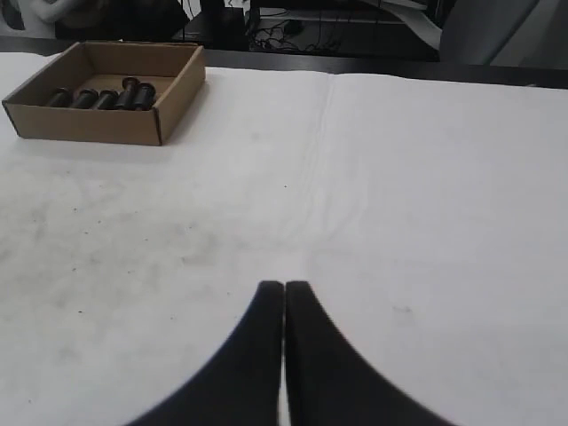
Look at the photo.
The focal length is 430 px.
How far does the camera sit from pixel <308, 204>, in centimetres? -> 35.3cm
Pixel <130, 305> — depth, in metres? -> 0.279m
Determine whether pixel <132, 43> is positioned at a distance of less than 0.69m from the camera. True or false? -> true
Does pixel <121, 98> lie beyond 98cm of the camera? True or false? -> false
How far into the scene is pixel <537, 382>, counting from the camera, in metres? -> 0.239m
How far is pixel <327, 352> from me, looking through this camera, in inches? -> 3.2in
